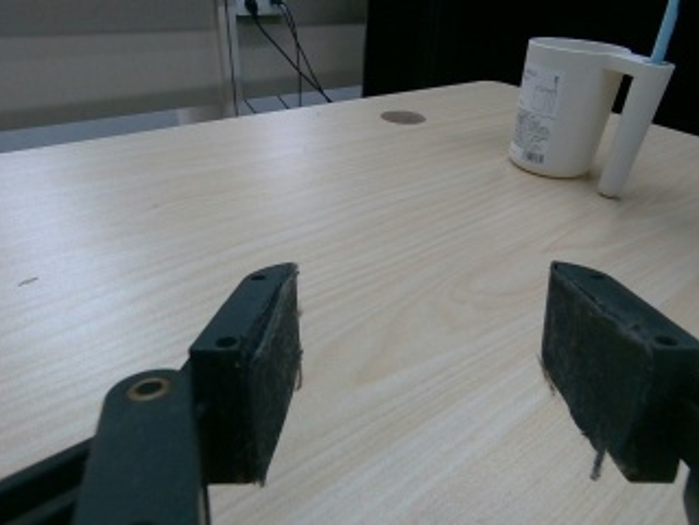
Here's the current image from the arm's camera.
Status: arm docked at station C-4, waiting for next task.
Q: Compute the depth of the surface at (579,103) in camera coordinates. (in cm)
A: 33.9
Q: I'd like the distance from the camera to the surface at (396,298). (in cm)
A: 24.0
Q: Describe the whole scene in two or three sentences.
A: Two dark gripper jaws reach over a light wood-grain tabletop. A container with a handle stands towards the back right of the table, with a thin stick-like item poking up from its handle. Behind the table there are some cables on the left and a very dark area on the right.
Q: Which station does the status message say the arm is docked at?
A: The arm is docked at station C-4.
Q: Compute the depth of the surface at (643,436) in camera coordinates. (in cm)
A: 6.8
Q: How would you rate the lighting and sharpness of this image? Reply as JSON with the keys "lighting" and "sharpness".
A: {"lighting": "dim to moderate", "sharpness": "slightly soft"}
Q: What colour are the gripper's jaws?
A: Black or very dark grey
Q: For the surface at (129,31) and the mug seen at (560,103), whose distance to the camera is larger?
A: surface at (129,31)
